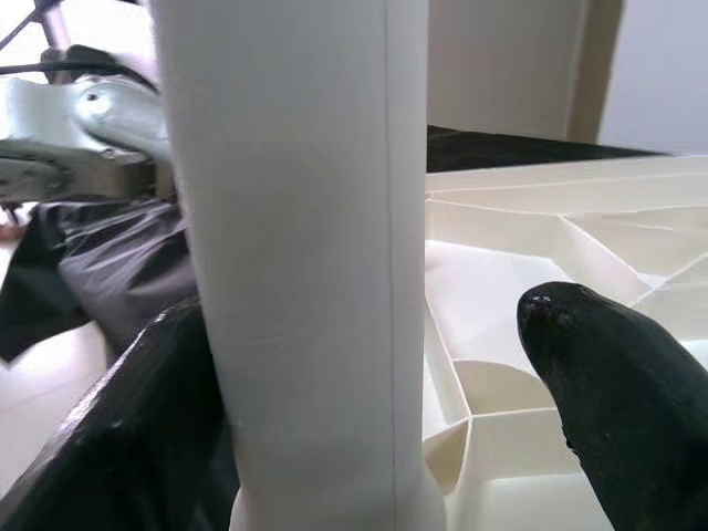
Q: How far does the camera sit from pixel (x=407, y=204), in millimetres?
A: About 65 millimetres.
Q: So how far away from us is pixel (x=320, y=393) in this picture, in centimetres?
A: About 6.9 centimetres.
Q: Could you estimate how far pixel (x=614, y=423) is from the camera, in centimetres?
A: About 6.8 centimetres.
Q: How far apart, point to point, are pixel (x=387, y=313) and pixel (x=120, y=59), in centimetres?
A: About 24.9 centimetres.
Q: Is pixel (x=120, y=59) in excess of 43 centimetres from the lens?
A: No.
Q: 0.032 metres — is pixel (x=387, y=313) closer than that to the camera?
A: No.
